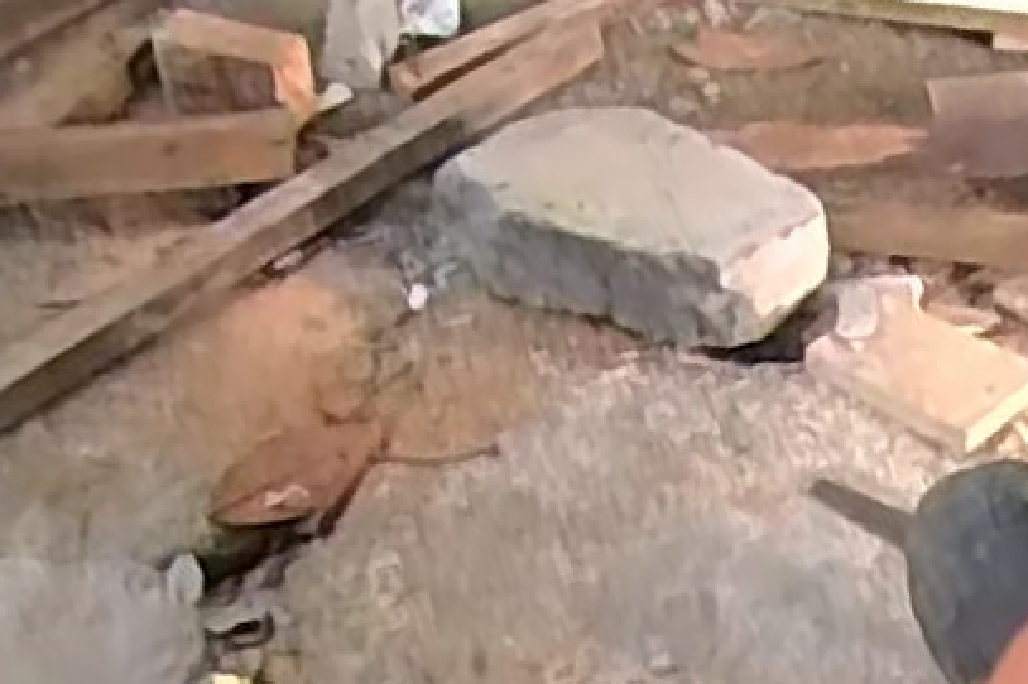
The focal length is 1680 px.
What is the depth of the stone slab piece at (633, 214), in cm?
98.3
